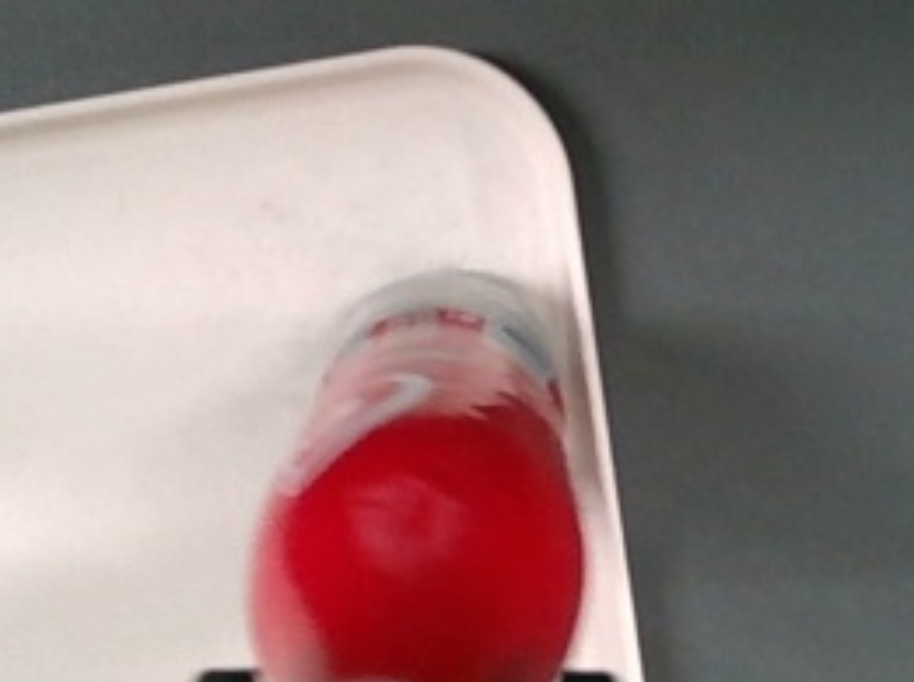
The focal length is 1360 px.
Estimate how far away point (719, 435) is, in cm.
31.3
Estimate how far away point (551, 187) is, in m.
0.305
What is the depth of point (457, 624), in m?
0.156
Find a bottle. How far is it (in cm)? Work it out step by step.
Position in the image: (425, 512)
Edges: (253, 648), (569, 648)
Span in pixels = 569 - 253 = 316 px
Real span ≈ 4.0 cm
Depth = focal length · real span / span in pixels = 1360 · 4.0 / 316 = 17.2 cm
